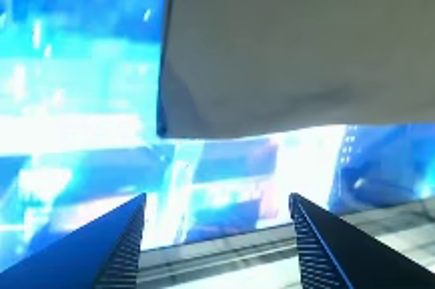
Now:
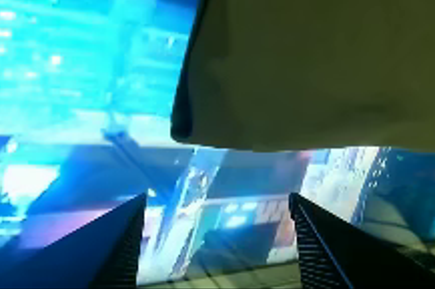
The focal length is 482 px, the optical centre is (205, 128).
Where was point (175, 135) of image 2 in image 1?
[161, 134]
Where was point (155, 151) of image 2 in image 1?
[148, 148]
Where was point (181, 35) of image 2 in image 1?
[154, 64]
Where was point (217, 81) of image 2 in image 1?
[187, 92]
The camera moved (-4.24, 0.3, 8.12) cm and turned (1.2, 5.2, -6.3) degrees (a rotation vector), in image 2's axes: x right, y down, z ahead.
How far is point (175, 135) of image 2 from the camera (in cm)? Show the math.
Same point in image 1: (161, 134)
Lens distortion: small
Corrected for the turn = (161, 134) rotated by (-1.2, -5.2, 6.3) degrees = (116, 137)
Disparity in x = 116 - 175 = -59 px
Pixels from centre = 116 - 205 = -89 px
Depth = (focal length * move right - pixels from centre * move ahead) / disparity = (482 * (-4.24) - (-89) * 8.12) / (-59) = (-2043.68 - (-722.68)) / (-59) = -1321 / (-59) = 22.4 cm
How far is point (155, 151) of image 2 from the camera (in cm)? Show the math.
Same point in image 1: (148, 148)
Lens distortion: small
Corrected for the turn = (148, 148) rotated by (-1.2, -5.2, 6.3) degrees = (101, 150)
Disparity in x = 101 - 155 = -54 px
Pixels from centre = 101 - 205 = -104 px
Depth = (focal length * move right - pixels from centre * move ahead) / disparity = (482 * (-4.24) - (-104) * 8.12) / (-54) = (-2043.68 - (-844.48)) / (-54) = -1199.2 / (-54) = 22.2 cm
